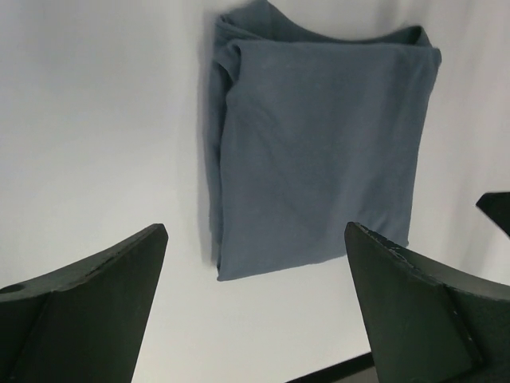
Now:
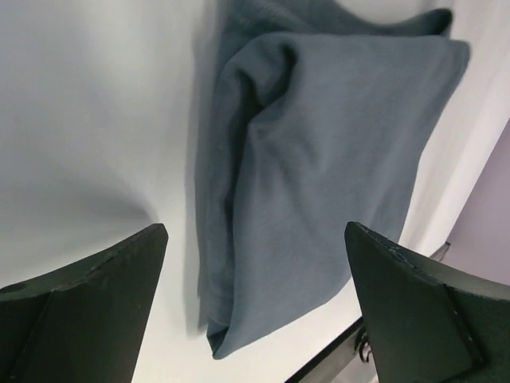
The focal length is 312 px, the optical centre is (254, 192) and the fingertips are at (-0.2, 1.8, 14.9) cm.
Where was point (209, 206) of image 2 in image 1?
[208, 148]
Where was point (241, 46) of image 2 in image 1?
[218, 50]
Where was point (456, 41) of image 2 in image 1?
[422, 48]
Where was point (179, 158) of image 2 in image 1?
[190, 115]
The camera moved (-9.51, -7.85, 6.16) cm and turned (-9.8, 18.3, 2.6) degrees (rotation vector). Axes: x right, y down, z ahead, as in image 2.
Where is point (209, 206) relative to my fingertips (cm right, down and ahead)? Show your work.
Same point in image 1: (208, 148)
Lens distortion: small
Without the rotation = (208, 148) rotated by (9.8, -18.3, -2.6) degrees = (89, 88)
Parallax in x = 89 - 209 = -120 px
Pixels from centre = 89 - 254 = -165 px
Depth = (focal length · move right - pixels from centre · move ahead) / parallax = (312 · (-9.51) - (-165) · 6.16) / (-120) = (-2967.12 - (-1016.4)) / (-120) = -1950.72 / (-120) = 16.3 cm
Right of the camera = (x - centre x) · depth / focal length = (209 - 254) · 16.3 / 312 = -2.4 cm
Down from the camera = (y - centre y) · depth / focal length = (206 - 192) · 16.3 / 312 = 0.7 cm
From the fingertips = (right, down, depth) - fingertips = (-2.4, 0.7, 16.3) - (-0.2, 1.8, 14.9) = (-2.2, -1.1, 1.4) cm
Between the fingers? no
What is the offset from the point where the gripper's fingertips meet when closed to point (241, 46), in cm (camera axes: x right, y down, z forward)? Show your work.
Same point in image 1: (218, 50)
Lens distortion: small
Without the rotation = (218, 50) rotated by (9.8, -18.3, -2.6) degrees = (89, -36)
Parallax in x = 89 - 241 = -152 px
Pixels from centre = 89 - 254 = -165 px
Depth = (focal length · move right - pixels from centre · move ahead) / parallax = (312 · (-9.51) - (-165) · 6.16) / (-152) = (-2967.12 - (-1016.4)) / (-152) = -1950.72 / (-152) = 12.8 cm
Right of the camera = (x - centre x) · depth / focal length = (241 - 254) · 12.8 / 312 = -0.5 cm
Down from the camera = (y - centre y) · depth / focal length = (46 - 192) · 12.8 / 312 = -6.0 cm
From the fingertips = (right, down, depth) - fingertips = (-0.5, -6.0, 12.8) - (-0.2, 1.8, 14.9) = (-0.3, -7.8, -2.1) cm
Between the fingers? no
